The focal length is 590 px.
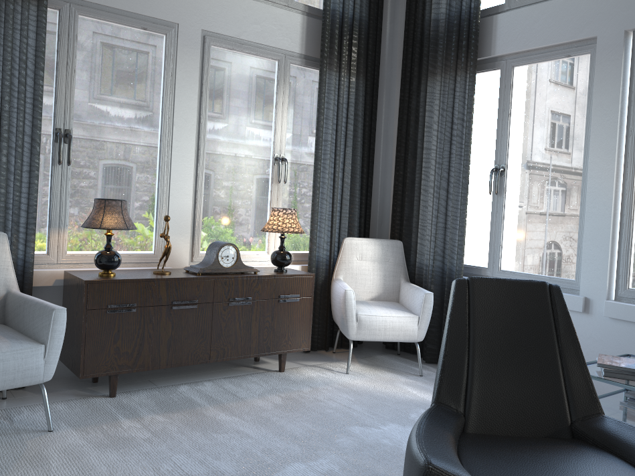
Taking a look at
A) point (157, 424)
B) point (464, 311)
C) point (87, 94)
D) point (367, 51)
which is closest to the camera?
point (464, 311)

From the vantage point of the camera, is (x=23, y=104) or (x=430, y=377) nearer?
(x=23, y=104)

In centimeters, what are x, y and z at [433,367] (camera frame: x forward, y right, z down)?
(401, 78, 87)

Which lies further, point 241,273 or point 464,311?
point 241,273

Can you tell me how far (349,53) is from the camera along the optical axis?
4.23 m

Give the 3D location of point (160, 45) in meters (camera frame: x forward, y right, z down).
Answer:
(3.51, -0.94, -1.16)

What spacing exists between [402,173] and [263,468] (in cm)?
259

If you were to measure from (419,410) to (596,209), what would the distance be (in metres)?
1.49

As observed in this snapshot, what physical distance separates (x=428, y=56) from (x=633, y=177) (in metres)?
1.66

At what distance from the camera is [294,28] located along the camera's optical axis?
4055 millimetres

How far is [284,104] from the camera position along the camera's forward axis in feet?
13.3

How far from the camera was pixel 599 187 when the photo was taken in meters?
3.33

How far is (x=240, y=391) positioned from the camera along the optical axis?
3.26m

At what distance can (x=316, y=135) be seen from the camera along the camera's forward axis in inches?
161

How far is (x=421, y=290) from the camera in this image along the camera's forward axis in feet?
12.6

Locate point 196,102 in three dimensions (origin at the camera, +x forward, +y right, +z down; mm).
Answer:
(3654, -754, -846)

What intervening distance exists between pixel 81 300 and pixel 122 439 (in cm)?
73

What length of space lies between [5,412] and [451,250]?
2.76 metres

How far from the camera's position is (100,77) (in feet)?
10.9

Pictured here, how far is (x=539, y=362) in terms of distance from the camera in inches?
78.2

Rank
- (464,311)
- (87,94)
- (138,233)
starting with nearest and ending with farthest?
(464,311) < (87,94) < (138,233)

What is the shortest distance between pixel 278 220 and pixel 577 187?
1777 millimetres
